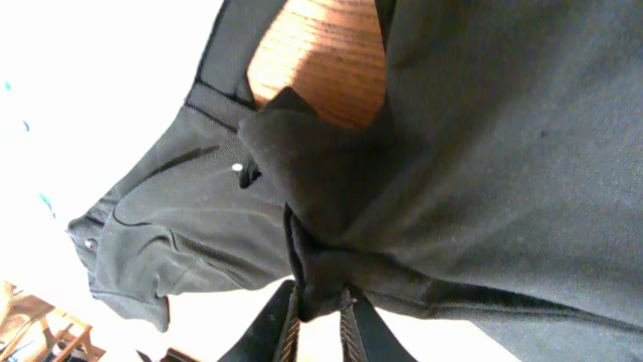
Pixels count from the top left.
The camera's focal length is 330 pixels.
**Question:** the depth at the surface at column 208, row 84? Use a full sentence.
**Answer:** The distance between the lens and the surface at column 208, row 84 is 17.7 cm.

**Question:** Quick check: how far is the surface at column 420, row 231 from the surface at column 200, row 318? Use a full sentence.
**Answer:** As the crow flies, the surface at column 420, row 231 to the surface at column 200, row 318 is 27.6 cm.

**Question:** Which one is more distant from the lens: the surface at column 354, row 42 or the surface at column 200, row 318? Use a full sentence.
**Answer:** Between the surface at column 354, row 42 and the surface at column 200, row 318, the greater distance from the camera belongs to the surface at column 200, row 318.

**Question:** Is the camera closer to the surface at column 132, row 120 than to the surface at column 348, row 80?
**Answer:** No

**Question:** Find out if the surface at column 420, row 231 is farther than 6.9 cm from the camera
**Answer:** Yes

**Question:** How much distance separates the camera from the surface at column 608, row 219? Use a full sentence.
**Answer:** The image puts the surface at column 608, row 219 at a depth of 15.0 cm.

